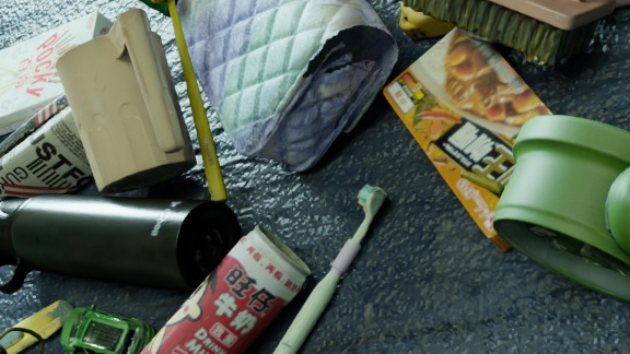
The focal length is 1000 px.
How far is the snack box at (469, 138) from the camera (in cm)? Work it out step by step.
Endpoints: (388, 84), (509, 249)
Real size ≈ 13.0 cm
Apparent size = sqrt((509 - 388)^2 + (249 - 84)^2) = 205 px
Distance = focal length * real size / apparent size = 1000 * 13.0 / 205 = 63.4 cm
